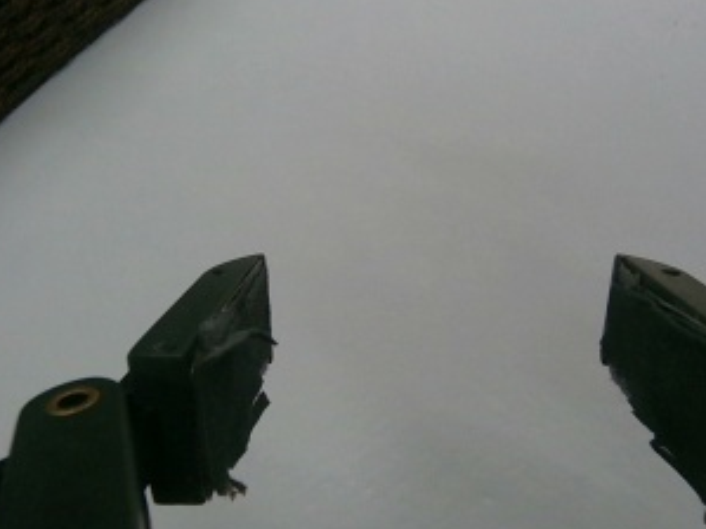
Operator: How far from the camera would you say pixel x=338, y=164 is? A rough figure will do.
Robot: Somewhere near 24 cm.
Operator: Quick one: pixel x=440, y=478 nearer the lens than pixel x=223, y=62?
Robot: Yes
Operator: how far apart pixel x=201, y=114 and pixel x=223, y=62
A rough figure will do.
Robot: I get 4 cm.
Operator: What's the range from the camera to pixel x=532, y=20? A rough figure will do.
Robot: Depth: 27 cm.
Operator: Is it pixel x=253, y=204 or pixel x=201, y=114 that's farther from the camera?
Robot: Probably pixel x=201, y=114.
